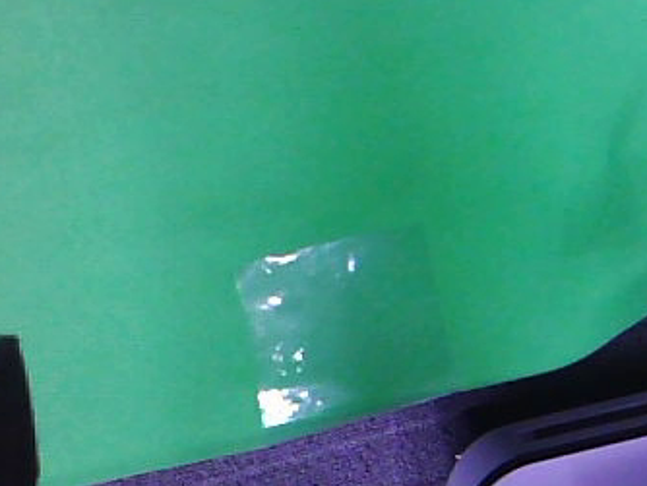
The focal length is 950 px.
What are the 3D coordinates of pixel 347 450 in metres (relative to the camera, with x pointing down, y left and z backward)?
(0.204, -0.025, -0.975)

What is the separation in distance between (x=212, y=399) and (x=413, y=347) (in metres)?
0.06

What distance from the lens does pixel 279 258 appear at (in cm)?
28.9

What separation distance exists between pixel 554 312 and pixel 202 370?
0.348 ft

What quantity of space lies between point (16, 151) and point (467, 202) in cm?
13.4

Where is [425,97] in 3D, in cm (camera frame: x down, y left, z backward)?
(-4.4, -3.0, -28.4)

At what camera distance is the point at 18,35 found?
0.954ft

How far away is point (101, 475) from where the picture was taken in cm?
29.9

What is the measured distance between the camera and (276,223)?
28.9cm

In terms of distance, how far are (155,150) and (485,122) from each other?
0.324 ft

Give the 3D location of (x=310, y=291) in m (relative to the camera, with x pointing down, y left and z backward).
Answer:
(0.014, 0.004, -0.289)

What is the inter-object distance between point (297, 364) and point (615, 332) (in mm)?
96

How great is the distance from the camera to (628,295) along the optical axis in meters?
0.28

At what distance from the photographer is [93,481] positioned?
300 mm

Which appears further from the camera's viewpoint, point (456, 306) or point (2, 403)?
point (456, 306)

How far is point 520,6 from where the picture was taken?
0.28 metres

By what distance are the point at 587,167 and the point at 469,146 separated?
3.7 cm

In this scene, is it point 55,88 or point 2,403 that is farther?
point 55,88

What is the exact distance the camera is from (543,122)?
0.28m

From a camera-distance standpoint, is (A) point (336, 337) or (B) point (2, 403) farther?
(A) point (336, 337)

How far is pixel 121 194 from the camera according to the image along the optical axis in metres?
0.29
